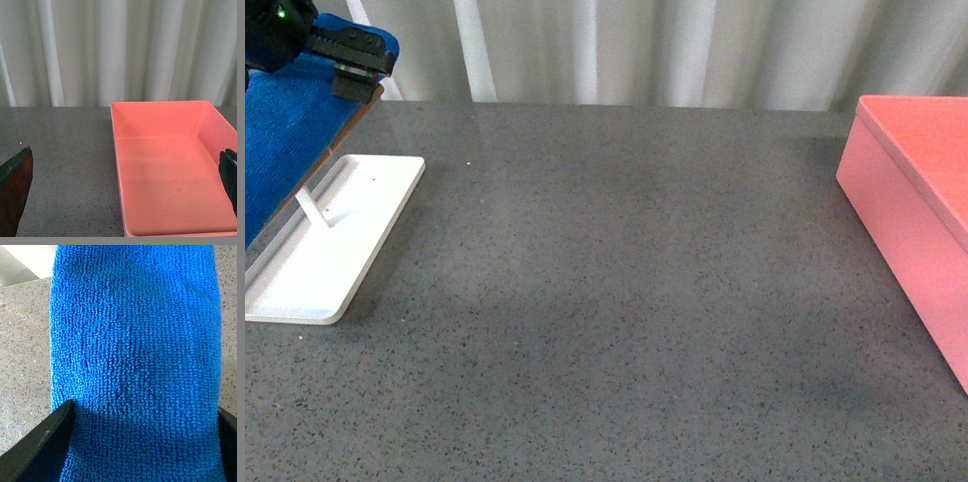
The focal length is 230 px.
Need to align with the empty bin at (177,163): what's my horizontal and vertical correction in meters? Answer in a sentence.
The gripper is lined up with the empty bin at (177,163) once it moves 0.154 m right and 0.293 m down.

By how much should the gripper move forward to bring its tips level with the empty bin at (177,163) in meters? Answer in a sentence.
Along the tool axis, the empty bin at (177,163) sits beyond the tool tip by 0.291 m.

